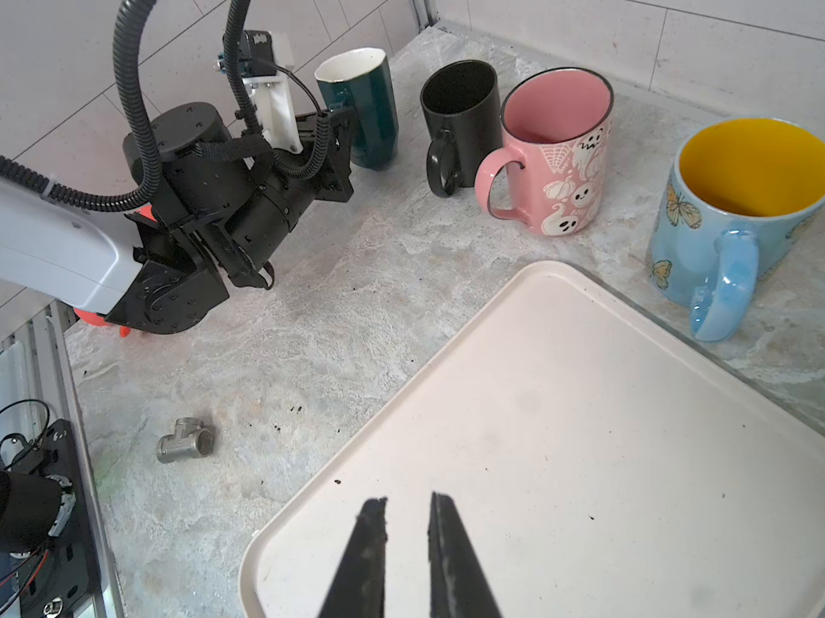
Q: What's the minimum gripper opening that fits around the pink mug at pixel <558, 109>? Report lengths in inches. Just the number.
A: 3.4
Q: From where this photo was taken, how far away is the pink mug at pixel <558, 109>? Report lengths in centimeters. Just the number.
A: 36.8
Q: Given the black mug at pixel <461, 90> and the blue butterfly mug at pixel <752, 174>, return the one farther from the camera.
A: black mug
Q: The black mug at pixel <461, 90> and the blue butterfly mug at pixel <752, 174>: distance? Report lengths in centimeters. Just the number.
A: 27.9
